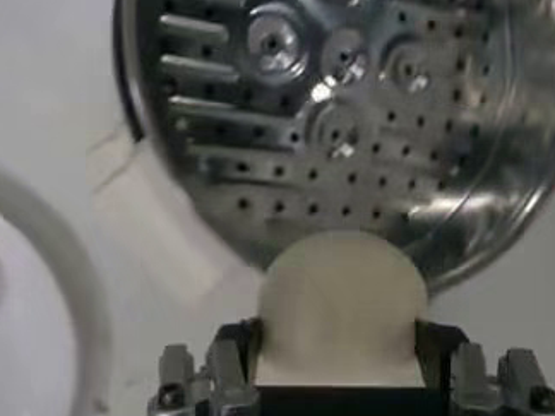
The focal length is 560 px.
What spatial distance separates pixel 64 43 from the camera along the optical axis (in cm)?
45.4

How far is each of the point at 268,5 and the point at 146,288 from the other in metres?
0.266

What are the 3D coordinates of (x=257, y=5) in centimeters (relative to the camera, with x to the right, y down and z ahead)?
(-1.2, -12.7, 35.1)

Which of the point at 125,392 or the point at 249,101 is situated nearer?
the point at 249,101

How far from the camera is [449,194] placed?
1.314 feet

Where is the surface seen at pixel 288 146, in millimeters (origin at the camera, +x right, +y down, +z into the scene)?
(8, -41, 370)

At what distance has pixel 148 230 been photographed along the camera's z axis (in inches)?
11.66

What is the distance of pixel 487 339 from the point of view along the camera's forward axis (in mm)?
623

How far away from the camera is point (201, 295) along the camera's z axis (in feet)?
1.016

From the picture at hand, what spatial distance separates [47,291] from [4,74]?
0.561 ft

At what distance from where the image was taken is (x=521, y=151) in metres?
0.371

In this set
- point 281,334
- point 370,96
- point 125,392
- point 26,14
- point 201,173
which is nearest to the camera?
point 281,334

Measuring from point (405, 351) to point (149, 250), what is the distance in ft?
0.471

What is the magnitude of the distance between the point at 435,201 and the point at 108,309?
0.286 metres

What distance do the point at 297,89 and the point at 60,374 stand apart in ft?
0.976

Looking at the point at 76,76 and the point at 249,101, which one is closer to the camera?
the point at 249,101

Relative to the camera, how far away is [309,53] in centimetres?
36.6

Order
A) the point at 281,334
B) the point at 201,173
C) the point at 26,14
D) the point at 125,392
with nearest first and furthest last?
the point at 281,334 < the point at 201,173 < the point at 26,14 < the point at 125,392

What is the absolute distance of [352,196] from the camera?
39.1cm

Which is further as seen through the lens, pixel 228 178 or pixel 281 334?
pixel 228 178

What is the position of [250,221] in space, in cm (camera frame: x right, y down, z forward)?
(-1.7, 0.9, 36.9)

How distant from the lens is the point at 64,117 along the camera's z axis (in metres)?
0.459

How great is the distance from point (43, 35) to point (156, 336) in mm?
266
